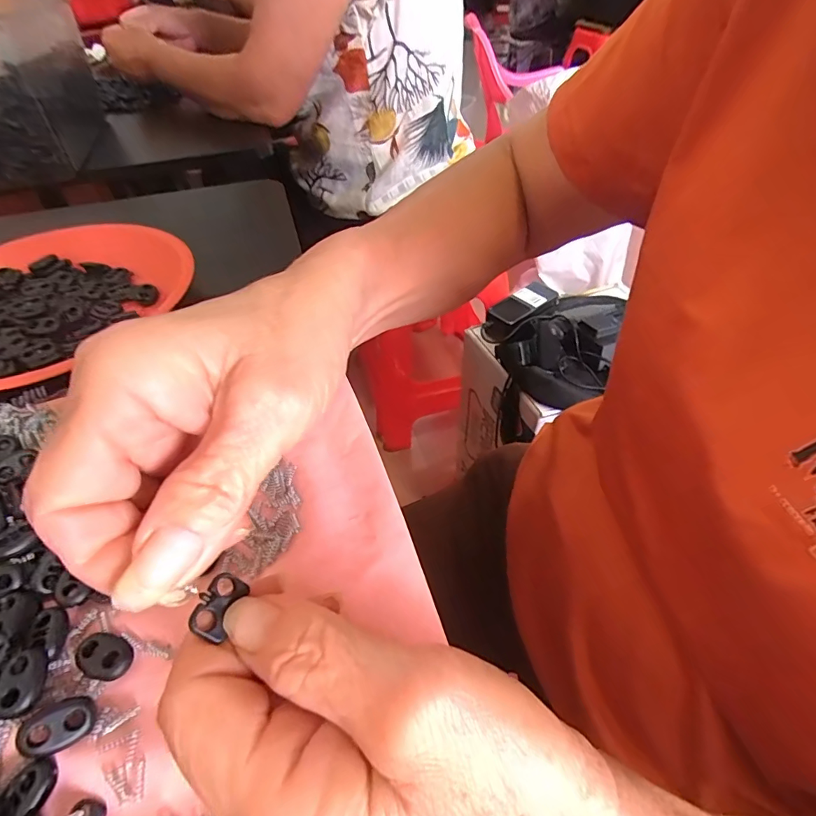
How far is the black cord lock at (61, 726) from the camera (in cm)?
15.7
